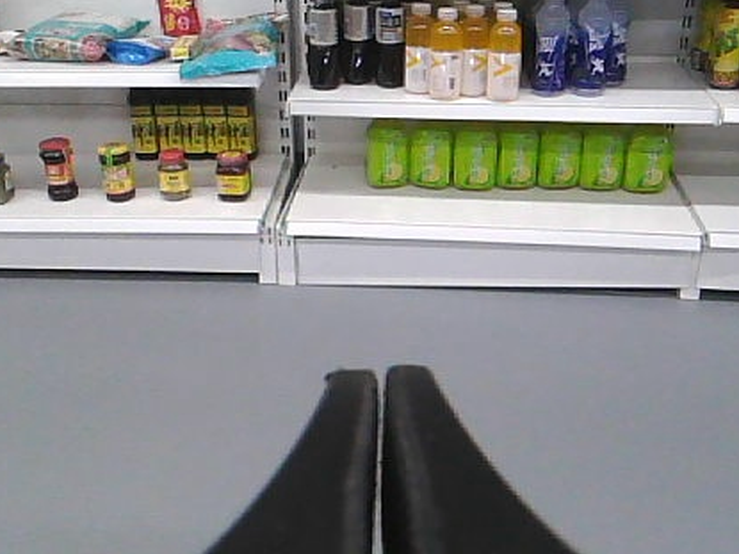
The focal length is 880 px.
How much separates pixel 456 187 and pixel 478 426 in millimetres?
668

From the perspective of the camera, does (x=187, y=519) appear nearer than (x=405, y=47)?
Yes

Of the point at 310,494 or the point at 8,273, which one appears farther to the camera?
the point at 8,273

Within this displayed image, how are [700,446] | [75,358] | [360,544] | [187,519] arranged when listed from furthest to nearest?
[75,358], [700,446], [187,519], [360,544]

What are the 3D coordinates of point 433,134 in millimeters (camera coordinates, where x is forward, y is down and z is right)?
(1971, -322, 143)

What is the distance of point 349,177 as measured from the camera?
2130 mm

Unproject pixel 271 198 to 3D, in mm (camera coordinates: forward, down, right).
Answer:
(2016, -180, -227)

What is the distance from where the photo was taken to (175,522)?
1.414 m

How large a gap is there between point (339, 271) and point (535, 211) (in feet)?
1.506

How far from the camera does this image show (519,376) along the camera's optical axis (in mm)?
1719

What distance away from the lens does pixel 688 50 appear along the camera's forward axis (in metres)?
2.044

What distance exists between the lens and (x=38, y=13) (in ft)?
7.021

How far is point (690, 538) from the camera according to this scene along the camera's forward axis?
1.378 metres

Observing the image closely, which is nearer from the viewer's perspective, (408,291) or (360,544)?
(360,544)

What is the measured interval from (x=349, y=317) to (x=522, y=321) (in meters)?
0.367

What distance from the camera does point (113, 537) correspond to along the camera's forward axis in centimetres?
139.5

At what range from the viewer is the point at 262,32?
197.4cm

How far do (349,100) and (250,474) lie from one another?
2.650ft

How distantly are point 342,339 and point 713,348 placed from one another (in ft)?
2.448

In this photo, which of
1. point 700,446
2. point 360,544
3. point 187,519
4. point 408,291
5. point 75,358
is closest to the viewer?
point 360,544

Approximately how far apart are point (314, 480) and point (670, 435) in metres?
1.597

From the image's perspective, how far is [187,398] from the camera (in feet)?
5.540

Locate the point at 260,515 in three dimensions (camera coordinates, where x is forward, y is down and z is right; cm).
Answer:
(8.4, 2.2, -1.0)
